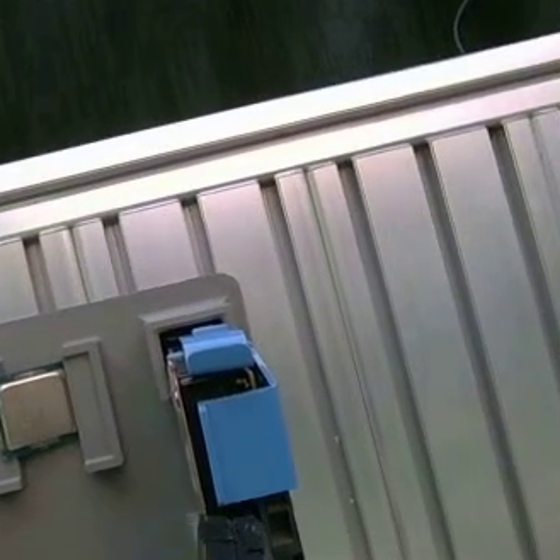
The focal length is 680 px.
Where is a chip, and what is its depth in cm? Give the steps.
Location: (33, 409)
Endpoints: (29, 375), (42, 446)
Span in the image = sqrt((42 - 29)**2 + (446 - 375)**2) = 72 px
Actual span ~ 3.2 cm
Depth = focal length * actual span / span in the image = 680 * 3.2 / 72 = 30.2 cm
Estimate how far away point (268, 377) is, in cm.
17.3
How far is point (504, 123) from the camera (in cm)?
33.7
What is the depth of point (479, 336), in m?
0.329
